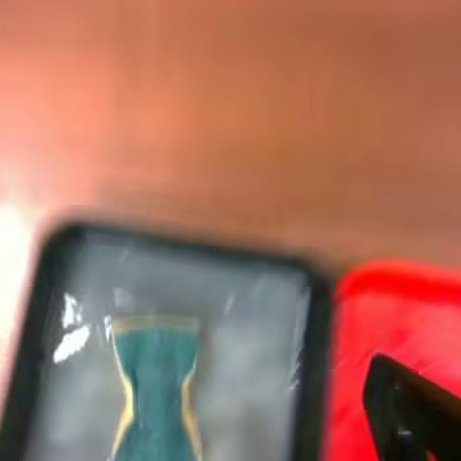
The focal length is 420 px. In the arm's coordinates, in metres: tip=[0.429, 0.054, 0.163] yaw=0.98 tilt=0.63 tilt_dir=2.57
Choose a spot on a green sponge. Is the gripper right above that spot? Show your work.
Green sponge: pixel (154, 339)
Where the gripper would land: (175, 331)
Gap right in the image ≈ -0.013 m
Gap up in the image ≈ -0.005 m
Image right, in the arm's axes = (cos(yaw), sin(yaw)) = (cos(0.98), sin(0.98)) = (0.557, 0.830)
Image up, in the arm's axes = (-sin(yaw), cos(yaw)) = (-0.830, 0.557)
Move = gap right * image right + gap up * image up = -0.013 * (0.557, 0.830) + (-0.005) * (-0.830, 0.557) = (-0.003, -0.014) m
New position = tip + move = (0.429, 0.054) + (-0.003, -0.014) = (0.426, 0.040) m
Length of the move = sqrt((-0.003)^2 + (-0.014)^2) = 0.014 m
Lined up (within 0.02 m)? 0.014 < 0.02, so yes
